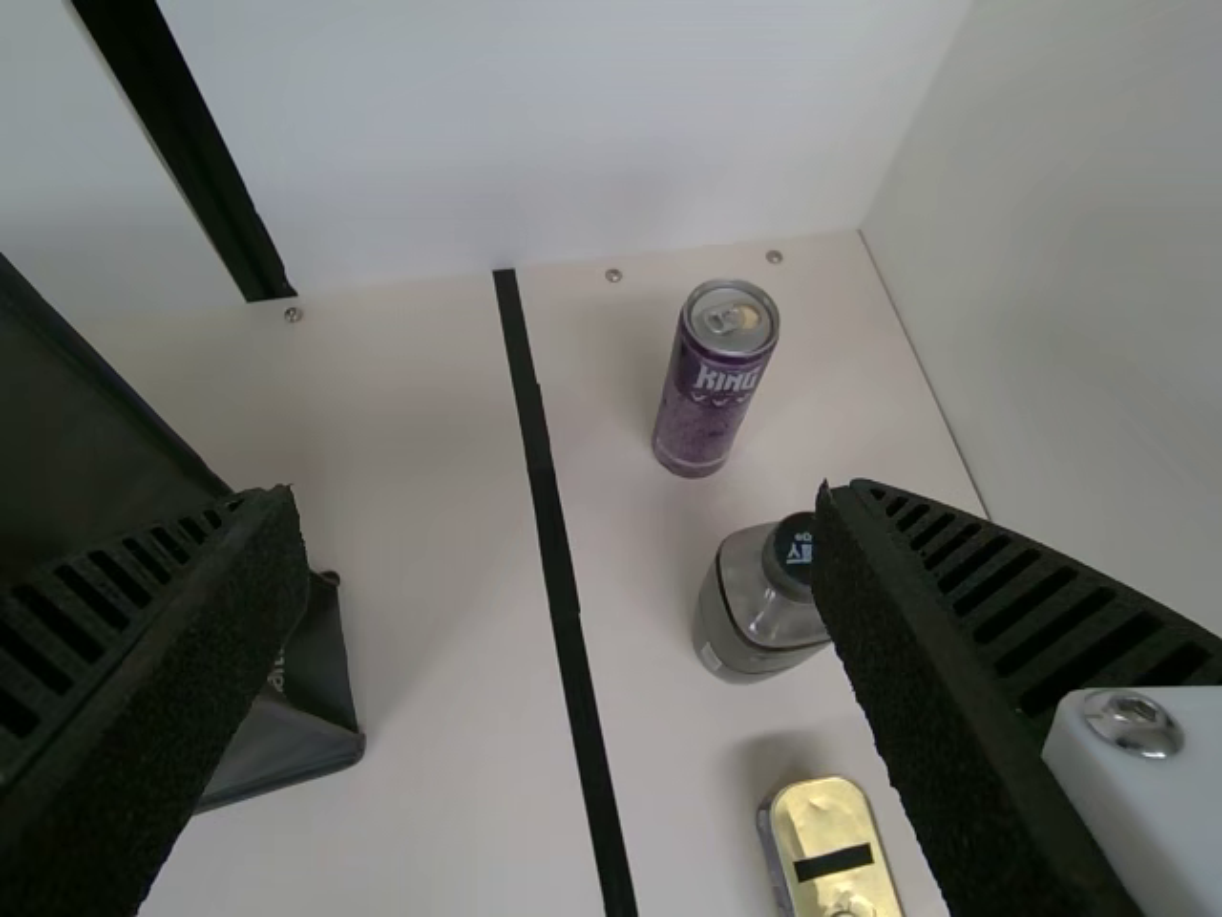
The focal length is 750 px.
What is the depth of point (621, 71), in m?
0.476
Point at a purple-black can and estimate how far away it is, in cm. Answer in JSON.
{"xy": [728, 333], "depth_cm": 41.2}
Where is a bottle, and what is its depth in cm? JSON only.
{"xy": [757, 629], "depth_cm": 36.5}
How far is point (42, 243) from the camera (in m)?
0.504
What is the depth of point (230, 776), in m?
0.386
